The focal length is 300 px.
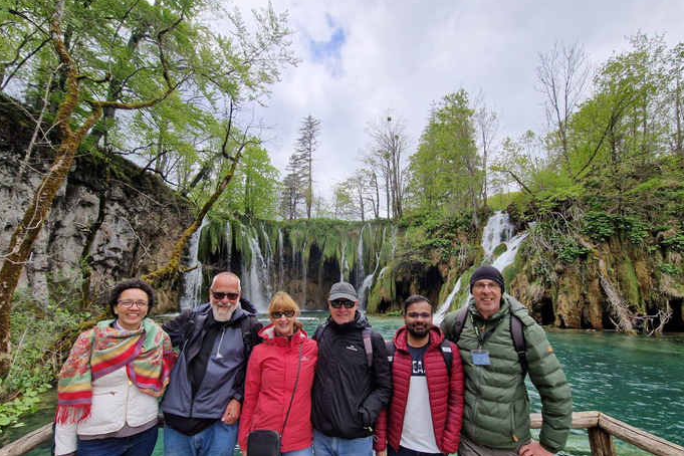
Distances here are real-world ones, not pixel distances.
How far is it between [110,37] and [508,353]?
41.8 ft

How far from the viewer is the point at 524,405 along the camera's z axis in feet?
7.13

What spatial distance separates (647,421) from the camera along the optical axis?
473cm

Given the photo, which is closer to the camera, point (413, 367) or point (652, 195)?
point (413, 367)

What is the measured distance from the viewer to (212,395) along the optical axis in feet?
6.81

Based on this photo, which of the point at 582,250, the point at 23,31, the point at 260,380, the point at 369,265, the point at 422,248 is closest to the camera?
the point at 260,380

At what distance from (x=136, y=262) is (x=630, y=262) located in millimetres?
19794

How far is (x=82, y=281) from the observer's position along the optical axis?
6638mm

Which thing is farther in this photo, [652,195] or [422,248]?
[422,248]

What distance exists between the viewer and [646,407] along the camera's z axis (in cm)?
521

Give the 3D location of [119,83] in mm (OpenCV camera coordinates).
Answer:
(-7083, -4544, 9385)

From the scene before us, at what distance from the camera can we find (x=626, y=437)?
2388 millimetres

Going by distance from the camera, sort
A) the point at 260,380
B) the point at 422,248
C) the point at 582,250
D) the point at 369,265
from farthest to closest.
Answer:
the point at 369,265 → the point at 422,248 → the point at 582,250 → the point at 260,380

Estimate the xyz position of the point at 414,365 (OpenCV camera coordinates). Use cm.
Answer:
(53, 103, 223)

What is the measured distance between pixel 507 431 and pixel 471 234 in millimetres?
17041

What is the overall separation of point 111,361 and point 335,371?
1516 millimetres

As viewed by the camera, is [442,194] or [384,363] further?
[442,194]

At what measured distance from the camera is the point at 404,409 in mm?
2160

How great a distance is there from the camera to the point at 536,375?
2.06 meters

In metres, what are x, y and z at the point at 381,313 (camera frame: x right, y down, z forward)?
(2.32, 5.26, 18.26)

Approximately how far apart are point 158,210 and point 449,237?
15.9m

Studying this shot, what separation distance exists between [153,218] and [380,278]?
43.1ft

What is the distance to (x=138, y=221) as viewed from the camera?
12950 millimetres
